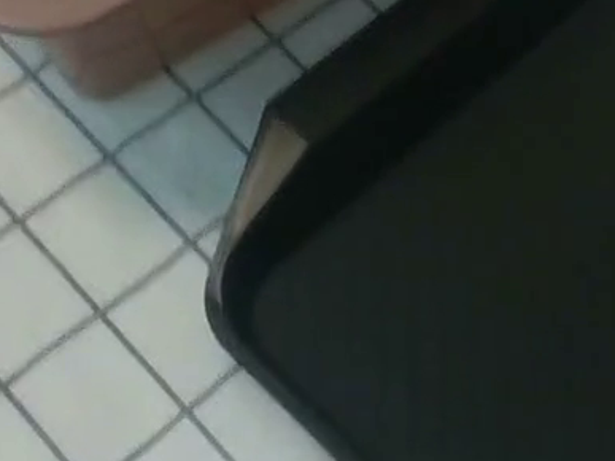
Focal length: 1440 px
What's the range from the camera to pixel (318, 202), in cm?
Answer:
About 50.6 cm
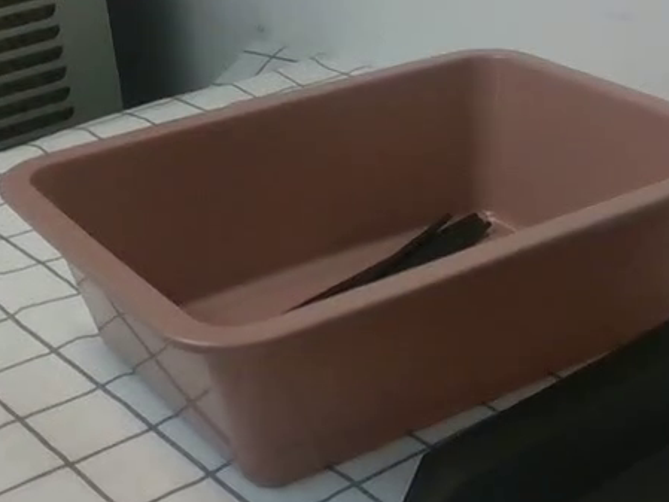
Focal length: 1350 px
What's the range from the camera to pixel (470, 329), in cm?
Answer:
About 50.3 cm
